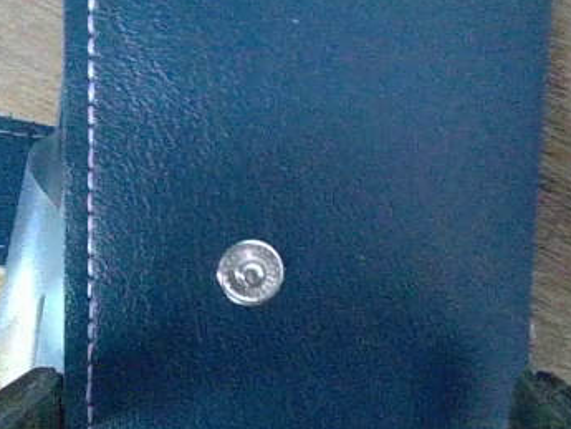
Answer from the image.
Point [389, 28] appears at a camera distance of 4 inches.
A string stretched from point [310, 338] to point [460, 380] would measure 1 inch.
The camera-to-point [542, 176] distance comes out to 4 inches.
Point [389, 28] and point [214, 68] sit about 1 inch from each other.
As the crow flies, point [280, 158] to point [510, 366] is 2 inches.
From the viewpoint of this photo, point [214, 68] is 3 inches away.
